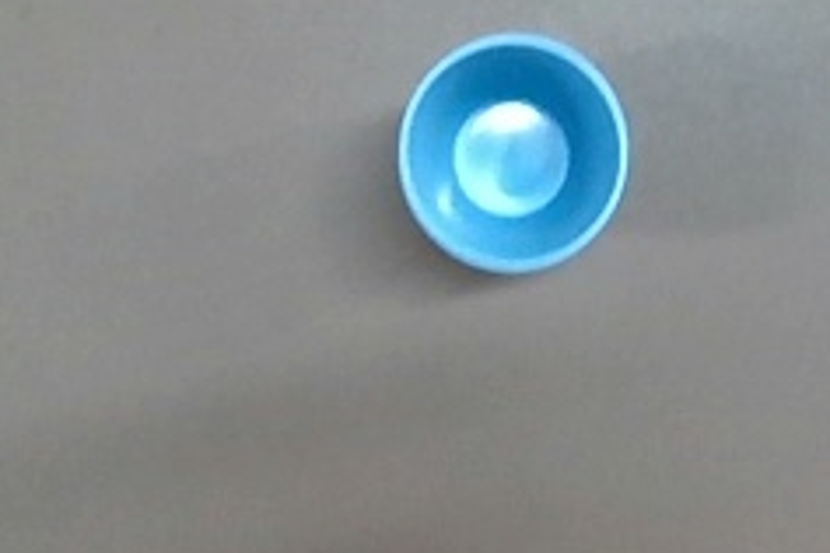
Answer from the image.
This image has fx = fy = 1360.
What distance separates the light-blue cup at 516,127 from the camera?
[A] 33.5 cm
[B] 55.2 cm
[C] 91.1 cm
B
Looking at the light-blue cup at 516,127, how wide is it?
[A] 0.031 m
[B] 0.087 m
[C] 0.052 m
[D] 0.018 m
B
